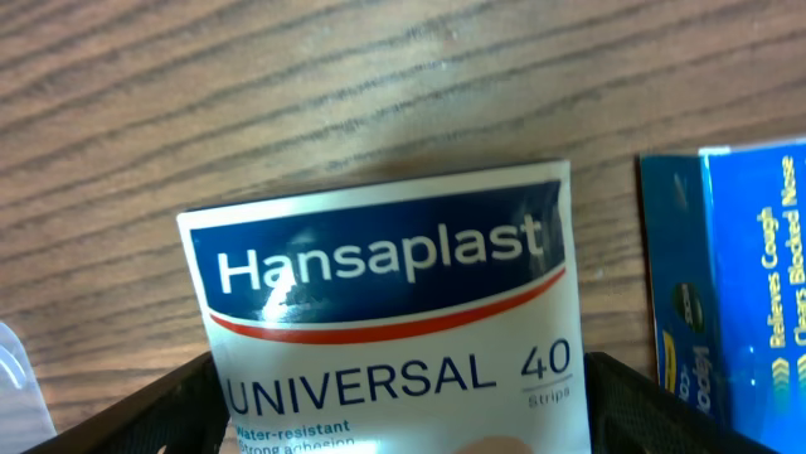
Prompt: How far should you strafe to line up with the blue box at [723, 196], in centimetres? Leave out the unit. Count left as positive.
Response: -6.6

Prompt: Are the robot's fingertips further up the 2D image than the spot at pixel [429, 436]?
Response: yes

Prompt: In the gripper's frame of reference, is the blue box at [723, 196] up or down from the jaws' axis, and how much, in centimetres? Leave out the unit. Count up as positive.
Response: 4.2

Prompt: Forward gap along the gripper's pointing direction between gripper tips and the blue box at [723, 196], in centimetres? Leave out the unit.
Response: 0.6

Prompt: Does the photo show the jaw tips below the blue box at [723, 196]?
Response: yes

